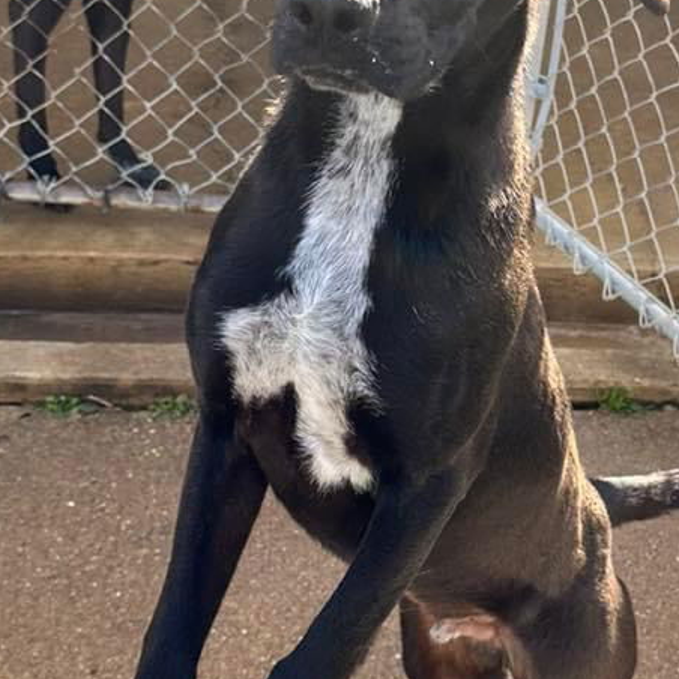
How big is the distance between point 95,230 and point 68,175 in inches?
11.4

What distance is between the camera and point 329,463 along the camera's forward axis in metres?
1.82

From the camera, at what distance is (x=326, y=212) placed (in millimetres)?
1762

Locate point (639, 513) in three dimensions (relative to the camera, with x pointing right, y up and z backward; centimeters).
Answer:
(48, -28, -230)

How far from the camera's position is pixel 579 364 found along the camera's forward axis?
10.9ft

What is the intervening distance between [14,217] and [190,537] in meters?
1.95

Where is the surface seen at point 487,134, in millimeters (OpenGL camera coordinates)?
(185, 257, -1793)

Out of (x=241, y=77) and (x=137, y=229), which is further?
(x=241, y=77)

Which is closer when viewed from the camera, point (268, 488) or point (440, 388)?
point (440, 388)

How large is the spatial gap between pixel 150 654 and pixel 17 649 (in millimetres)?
877

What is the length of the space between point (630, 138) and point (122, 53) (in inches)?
56.4

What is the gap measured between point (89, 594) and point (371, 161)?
126 centimetres

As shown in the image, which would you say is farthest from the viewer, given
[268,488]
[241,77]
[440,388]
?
[241,77]

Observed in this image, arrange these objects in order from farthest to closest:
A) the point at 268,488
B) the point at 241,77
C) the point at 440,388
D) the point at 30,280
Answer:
the point at 241,77, the point at 30,280, the point at 268,488, the point at 440,388

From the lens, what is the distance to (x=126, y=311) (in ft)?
11.7

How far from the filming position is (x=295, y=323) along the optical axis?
1.73 m

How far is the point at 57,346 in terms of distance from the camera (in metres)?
3.28

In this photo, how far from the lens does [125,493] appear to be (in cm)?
295

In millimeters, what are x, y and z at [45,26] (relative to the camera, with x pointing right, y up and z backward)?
(-703, 758, -3573)

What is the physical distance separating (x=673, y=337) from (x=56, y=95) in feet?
5.97

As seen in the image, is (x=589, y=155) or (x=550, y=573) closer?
(x=550, y=573)

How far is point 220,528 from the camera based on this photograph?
1.87m

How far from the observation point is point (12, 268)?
11.4 feet
